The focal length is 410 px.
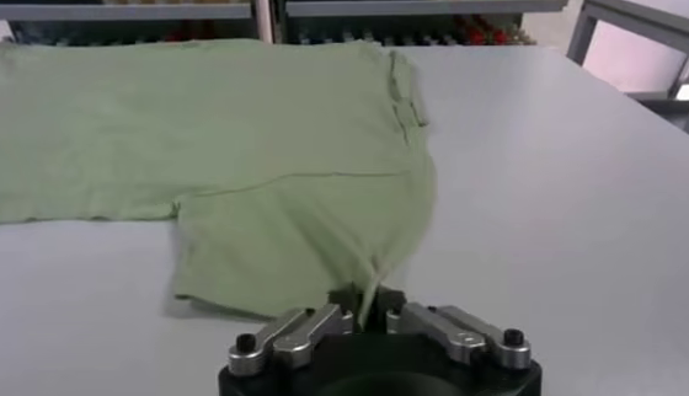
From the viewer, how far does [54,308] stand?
0.227 m

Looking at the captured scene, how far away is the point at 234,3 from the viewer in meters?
1.217

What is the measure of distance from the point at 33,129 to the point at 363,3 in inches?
40.79

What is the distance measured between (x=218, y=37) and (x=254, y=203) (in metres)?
1.333

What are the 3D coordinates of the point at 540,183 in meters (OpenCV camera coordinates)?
(0.161, -0.011, 0.329)

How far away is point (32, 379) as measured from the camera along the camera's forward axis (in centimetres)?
19.1

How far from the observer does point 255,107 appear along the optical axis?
1.439ft

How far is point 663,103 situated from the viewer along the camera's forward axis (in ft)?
7.078

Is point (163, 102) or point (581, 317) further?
point (163, 102)

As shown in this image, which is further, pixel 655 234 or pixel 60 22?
pixel 60 22

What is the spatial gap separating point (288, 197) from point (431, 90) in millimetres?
274

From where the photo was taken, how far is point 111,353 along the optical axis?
0.203m

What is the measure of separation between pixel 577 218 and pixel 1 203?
423mm

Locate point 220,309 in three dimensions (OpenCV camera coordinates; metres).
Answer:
(-0.068, 0.062, 0.226)

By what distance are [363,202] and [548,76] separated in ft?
1.233

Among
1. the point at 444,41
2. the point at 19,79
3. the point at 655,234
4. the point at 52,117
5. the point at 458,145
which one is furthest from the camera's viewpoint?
the point at 444,41

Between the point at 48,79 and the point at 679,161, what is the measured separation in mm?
684

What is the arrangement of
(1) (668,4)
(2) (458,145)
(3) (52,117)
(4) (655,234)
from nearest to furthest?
(4) (655,234) → (2) (458,145) → (3) (52,117) → (1) (668,4)

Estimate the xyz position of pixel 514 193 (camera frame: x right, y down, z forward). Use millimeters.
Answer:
(134, -3, 318)

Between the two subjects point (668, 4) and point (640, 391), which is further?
point (668, 4)

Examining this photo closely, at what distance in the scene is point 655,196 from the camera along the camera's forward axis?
31.2cm

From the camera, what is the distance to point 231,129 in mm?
401

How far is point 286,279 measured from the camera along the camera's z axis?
25.4 cm
